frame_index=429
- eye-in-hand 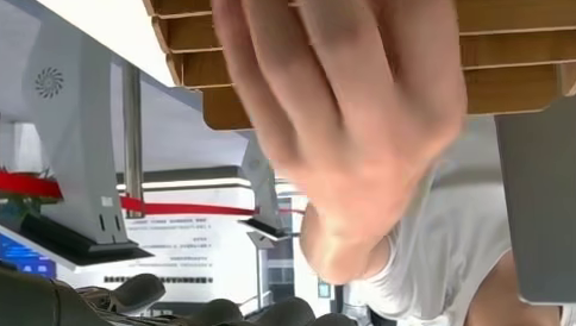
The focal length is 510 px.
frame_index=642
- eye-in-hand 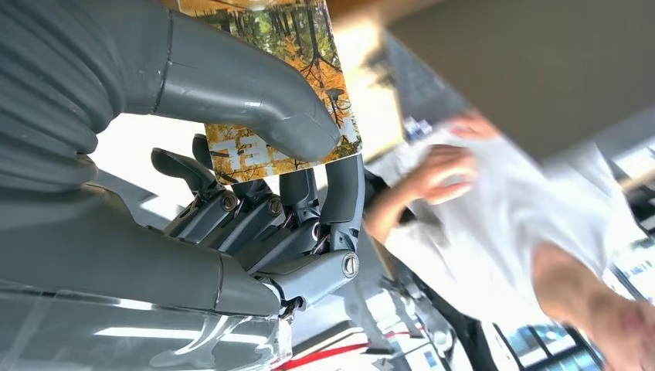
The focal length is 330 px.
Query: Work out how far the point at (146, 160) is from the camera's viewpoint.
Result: 39 centimetres
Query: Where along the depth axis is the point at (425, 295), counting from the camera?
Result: 187 centimetres
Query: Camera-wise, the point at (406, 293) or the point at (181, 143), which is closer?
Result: the point at (181, 143)
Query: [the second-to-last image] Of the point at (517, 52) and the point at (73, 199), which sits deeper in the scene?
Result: the point at (73, 199)
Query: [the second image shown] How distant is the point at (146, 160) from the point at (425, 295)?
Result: 178 centimetres
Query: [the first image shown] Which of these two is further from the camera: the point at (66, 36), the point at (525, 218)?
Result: the point at (66, 36)
